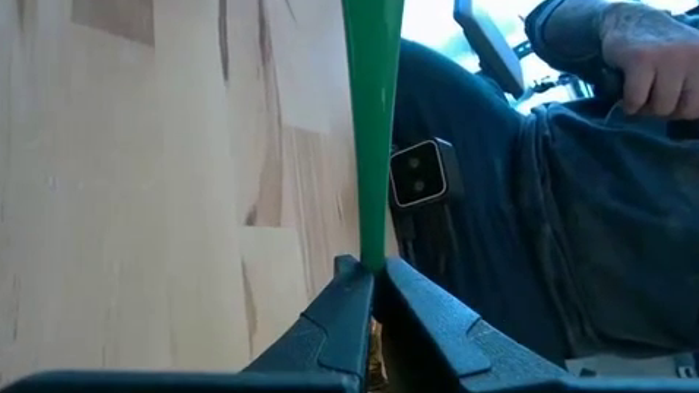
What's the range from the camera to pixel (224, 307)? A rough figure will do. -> Close to 0.24 m.
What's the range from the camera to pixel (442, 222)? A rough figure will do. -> Close to 0.35 m.
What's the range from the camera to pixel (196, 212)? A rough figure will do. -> Close to 0.25 m.
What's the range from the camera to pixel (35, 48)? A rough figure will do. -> Close to 0.21 m.
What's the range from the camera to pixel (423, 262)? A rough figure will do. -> Close to 0.37 m.
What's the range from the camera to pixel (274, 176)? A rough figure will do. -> Close to 0.30 m.
